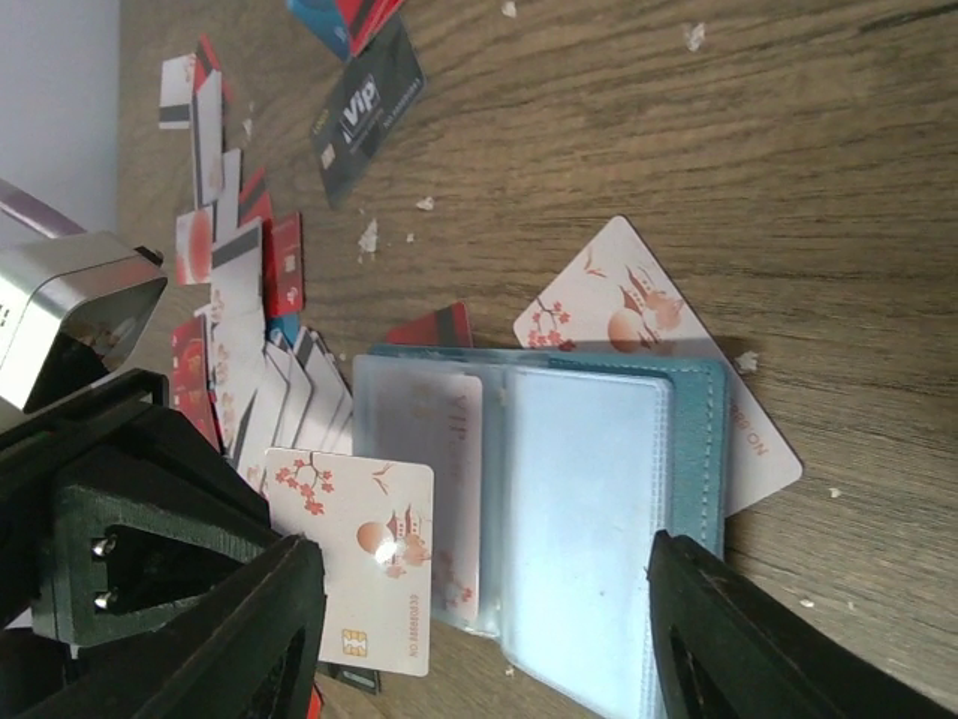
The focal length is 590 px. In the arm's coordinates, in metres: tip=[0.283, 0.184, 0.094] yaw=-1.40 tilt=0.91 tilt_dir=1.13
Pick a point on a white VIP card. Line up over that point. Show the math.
White VIP card: at (361, 508)
Where the gripper would land: (695, 504)
Error right in the picture: about -0.091 m
Error up in the picture: about -0.011 m
Picture right, in the arm's axes = (cos(yaw), sin(yaw)) = (cos(-1.40), sin(-1.40)) = (0.170, -0.985)
Picture up, in the arm's axes = (-sin(yaw), cos(yaw)) = (0.985, 0.170)
Move = error right * picture right + error up * picture up = -0.091 * (0.170, -0.985) + (-0.011) * (0.985, 0.170) = (-0.026, 0.088) m
Target = tip + move = (0.283, 0.184) + (-0.026, 0.088) = (0.257, 0.272) m
Length of the move = sqrt((-0.026)^2 + 0.088^2) = 0.092 m
Already lined up (within 0.02 m)? 0.092 >= 0.02, so no
